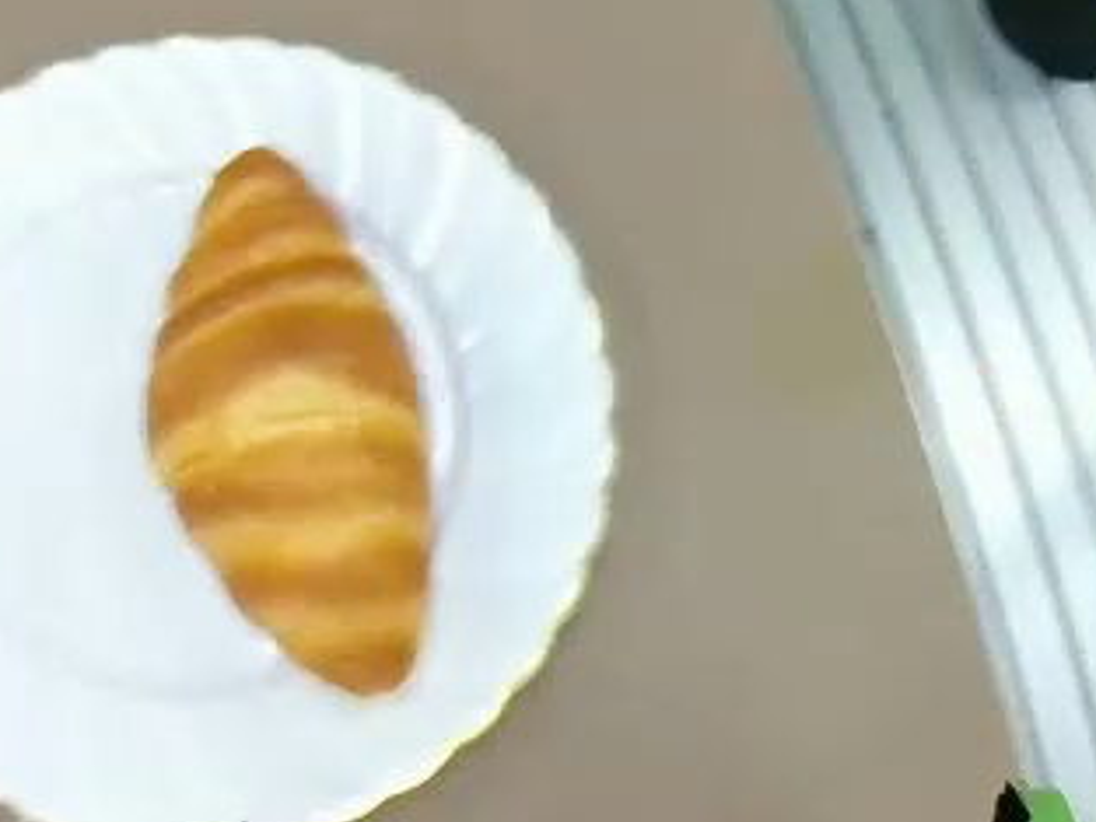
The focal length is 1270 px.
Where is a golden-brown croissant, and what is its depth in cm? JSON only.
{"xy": [288, 417], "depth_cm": 28.5}
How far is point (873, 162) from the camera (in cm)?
52.7
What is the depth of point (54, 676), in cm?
30.6
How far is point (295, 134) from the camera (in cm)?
34.4
